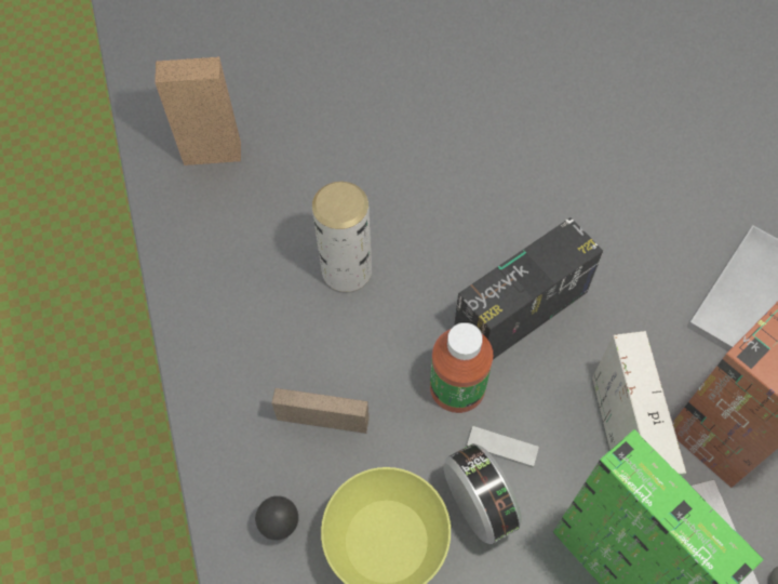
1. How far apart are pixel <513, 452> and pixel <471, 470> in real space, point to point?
Approx. 9.9 cm.
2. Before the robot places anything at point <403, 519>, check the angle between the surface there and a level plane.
Approx. 0°.
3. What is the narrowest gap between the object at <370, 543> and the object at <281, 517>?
Approx. 3.0 cm.
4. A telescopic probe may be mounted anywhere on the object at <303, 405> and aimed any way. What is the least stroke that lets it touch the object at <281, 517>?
Approx. 7.8 cm.
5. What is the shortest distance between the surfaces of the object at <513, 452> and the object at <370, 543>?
Approx. 7.1 cm.
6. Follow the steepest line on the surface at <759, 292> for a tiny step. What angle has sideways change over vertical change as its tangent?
Approx. 90°.
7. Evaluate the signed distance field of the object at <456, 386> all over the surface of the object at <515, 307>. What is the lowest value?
Approx. 0.5 cm.
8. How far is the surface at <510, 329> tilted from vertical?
Approx. 0°.
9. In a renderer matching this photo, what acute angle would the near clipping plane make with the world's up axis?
Approx. 62°.
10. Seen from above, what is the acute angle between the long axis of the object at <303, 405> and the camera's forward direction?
Approx. 80°.
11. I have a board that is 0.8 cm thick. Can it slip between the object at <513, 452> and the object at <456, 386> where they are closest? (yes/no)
Yes.
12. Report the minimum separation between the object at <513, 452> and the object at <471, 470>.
Approx. 2.1 cm.
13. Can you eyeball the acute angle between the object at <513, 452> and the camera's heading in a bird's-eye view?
Approx. 70°.
